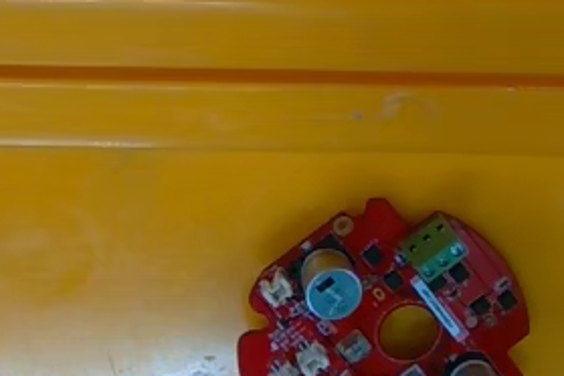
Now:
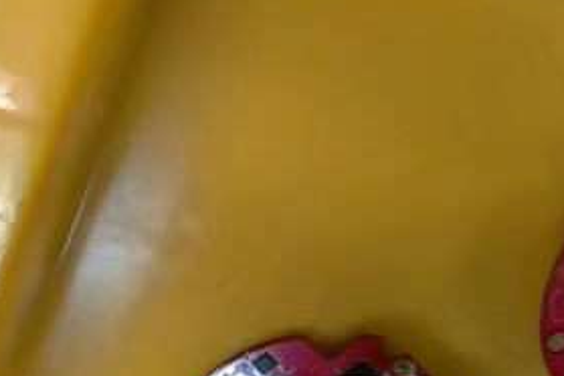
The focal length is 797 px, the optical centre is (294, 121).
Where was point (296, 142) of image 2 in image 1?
[33, 346]
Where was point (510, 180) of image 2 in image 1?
[194, 316]
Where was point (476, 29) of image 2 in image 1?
[101, 226]
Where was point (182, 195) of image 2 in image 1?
out of view
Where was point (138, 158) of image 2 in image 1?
out of view
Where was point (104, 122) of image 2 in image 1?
out of view
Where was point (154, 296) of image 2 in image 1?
out of view
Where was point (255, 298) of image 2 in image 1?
out of view
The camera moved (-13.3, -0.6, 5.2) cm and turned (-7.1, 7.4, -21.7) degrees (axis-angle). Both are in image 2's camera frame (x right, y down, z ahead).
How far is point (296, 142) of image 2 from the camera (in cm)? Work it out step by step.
In image 1: (33, 346)
Lens distortion: small
With the camera's turn undone = (33, 346) rotated by (7.1, -7.4, 21.7) degrees = (-128, 119)
Shift in x = -128 − 296 = -424 px
Pixels from centre = -128 − 294 = -422 px
Depth = (focal length × move right − pixels from centre × move ahead) ÷ shift = (797 × (-13.3) − (-422) × 5.2) ÷ (-424) = (-10600.1 − (-2194.4)) ÷ (-424) = -8405.7 ÷ (-424) = 19.8 cm
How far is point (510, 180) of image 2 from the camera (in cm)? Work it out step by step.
In image 1: (194, 316)
Lens distortion: small
With the camera's turn undone = (194, 316) rotated by (7.1, -7.4, 21.7) degrees = (44, 150)
Shift in x = 44 − 510 = -466 px
Pixels from centre = 44 − 294 = -250 px
Depth = (focal length × move right − pixels from centre × move ahead) ÷ shift = (797 × (-13.3) − (-250) × 5.2) ÷ (-466) = (-10600.1 − (-1300)) ÷ (-466) = -9300.1 ÷ (-466) = 20.0 cm
